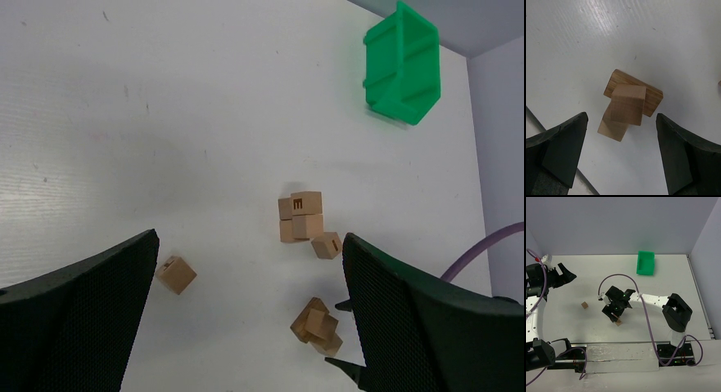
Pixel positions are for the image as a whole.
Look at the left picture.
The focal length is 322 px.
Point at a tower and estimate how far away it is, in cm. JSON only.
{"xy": [299, 216], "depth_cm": 41.7}
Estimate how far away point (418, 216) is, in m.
0.64
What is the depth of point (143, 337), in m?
0.35
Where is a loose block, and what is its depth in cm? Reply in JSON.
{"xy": [325, 245], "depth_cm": 46.2}
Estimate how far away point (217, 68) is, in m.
0.43
